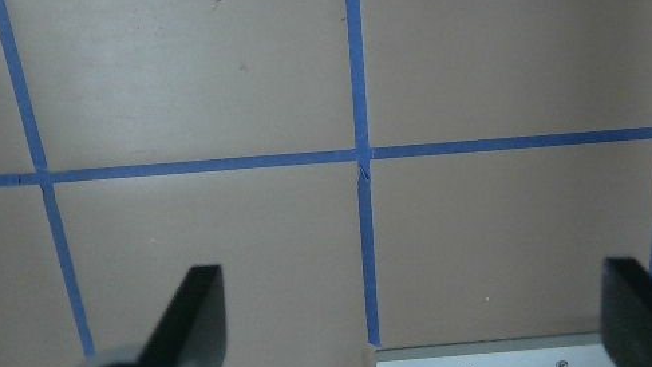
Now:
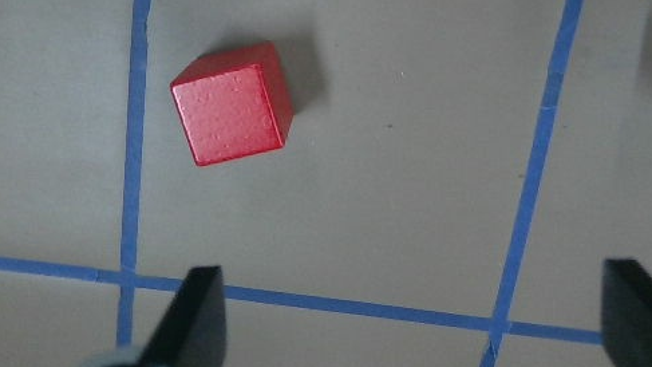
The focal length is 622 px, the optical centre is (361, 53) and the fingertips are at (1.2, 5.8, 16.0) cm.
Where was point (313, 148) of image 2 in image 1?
[162, 33]
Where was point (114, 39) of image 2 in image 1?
out of view
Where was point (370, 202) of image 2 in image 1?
[223, 71]
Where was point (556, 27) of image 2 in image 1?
out of view
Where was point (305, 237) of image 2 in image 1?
[180, 112]
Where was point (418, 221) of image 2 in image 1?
[268, 79]
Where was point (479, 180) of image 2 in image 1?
[309, 31]
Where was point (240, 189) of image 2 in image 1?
[113, 81]
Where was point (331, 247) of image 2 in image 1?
[203, 116]
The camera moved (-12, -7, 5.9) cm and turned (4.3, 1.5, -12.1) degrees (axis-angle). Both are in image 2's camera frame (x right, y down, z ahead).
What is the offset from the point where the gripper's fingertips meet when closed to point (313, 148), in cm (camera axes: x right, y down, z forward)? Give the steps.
Match in image 1: (162, 33)
Lens distortion: small
With the camera's turn undone = (162, 33) rotated by (-4.3, -1.5, 12.1) degrees = (148, 36)
Shift in x = 148 - 313 = -165 px
Pixels from centre = 148 - 361 = -213 px
Depth = (focal length * move right - pixels from centre * move ahead) / shift = (622 * (-12) - (-213) * 5.9) / (-165) = (-7464 - (-1256.7)) / (-165) = -6207.3 / (-165) = 37.6 cm
Right of the camera = (x - centre x) * depth / focal length = (313 - 361) * 37.6 / 622 = -2.9 cm
Down from the camera = (y - centre y) * depth / focal length = (148 - 53) * 37.6 / 622 = 5.7 cm
Offset = (right, down, depth) - fingertips = (-2.9, 5.7, 37.6) - (1.2, 5.8, 16.0) = (-4.1, -0.1, 21.6) cm
Between the fingers? no
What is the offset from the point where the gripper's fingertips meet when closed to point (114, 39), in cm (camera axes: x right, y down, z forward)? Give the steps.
Match in image 1: out of view, so can't triangulate
Depth by eye ≈ 36.0 cm
Right of the camera = (x - centre x) * depth / focal length = (114 - 361) * 36.0 / 622 = -14.3 cm
Down from the camera = (y - centre y) * depth / focal length = (39 - 53) * 36.0 / 622 = -0.8 cm
Offset = (right, down, depth) - fingertips = (-14.3, -0.8, 36.0) - (1.2, 5.8, 16.0) = (-15.5, -6.6, 20.0) cm
Between the fingers? no
